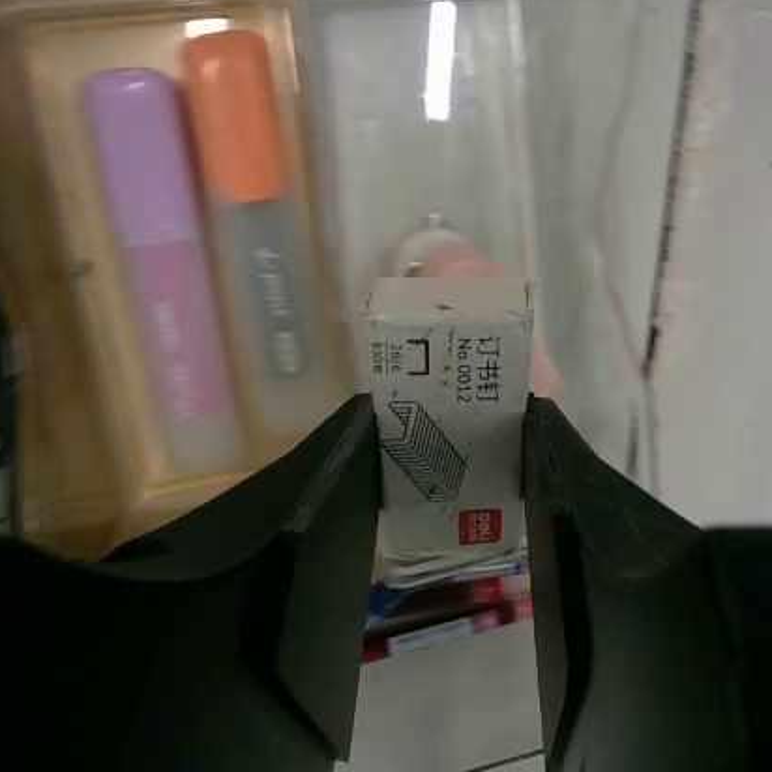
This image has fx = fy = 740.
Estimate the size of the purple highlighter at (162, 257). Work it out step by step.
Real span ≈ 12.0 cm
Endpoints: (125, 70), (206, 472)
Apparent span = √((206 − 125)² + (472 − 70)²) = 410 px
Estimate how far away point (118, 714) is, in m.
0.052
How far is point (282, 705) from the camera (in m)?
0.080
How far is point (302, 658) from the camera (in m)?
0.088
